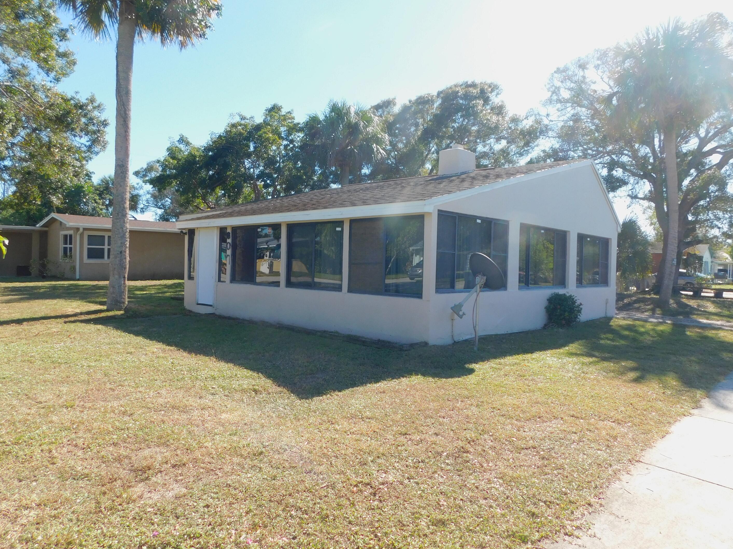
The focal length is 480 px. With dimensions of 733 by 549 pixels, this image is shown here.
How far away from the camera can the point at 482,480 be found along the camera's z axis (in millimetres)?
3641

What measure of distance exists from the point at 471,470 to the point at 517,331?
7200 mm

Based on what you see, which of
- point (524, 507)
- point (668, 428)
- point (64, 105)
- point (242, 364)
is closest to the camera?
point (524, 507)

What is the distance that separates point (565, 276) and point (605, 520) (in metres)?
9.96

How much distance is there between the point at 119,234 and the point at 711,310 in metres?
20.0

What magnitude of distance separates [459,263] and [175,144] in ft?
73.8

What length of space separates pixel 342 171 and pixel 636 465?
60.8 feet

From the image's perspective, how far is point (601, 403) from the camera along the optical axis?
5653 mm

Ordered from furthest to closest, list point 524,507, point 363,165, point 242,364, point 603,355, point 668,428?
point 363,165, point 603,355, point 242,364, point 668,428, point 524,507

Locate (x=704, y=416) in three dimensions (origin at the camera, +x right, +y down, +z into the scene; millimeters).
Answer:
(3762, 1580, 5412)

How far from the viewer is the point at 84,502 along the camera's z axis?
3158 mm

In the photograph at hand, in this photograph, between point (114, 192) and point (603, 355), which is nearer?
point (603, 355)

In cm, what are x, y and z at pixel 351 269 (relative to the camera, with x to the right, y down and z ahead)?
(-29, -11, 944)

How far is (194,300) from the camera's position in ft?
43.3

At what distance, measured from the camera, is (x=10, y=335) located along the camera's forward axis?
8767 millimetres

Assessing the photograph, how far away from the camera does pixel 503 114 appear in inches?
1151

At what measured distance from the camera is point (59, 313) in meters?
11.7

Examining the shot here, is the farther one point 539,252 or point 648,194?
point 648,194

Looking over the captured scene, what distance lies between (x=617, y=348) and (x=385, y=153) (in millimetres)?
14478

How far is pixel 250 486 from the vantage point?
3.44 meters

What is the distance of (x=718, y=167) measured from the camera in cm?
2342

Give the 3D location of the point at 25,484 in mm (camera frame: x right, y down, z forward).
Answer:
(-2374, 1466, 3362)

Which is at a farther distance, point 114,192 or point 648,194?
point 648,194
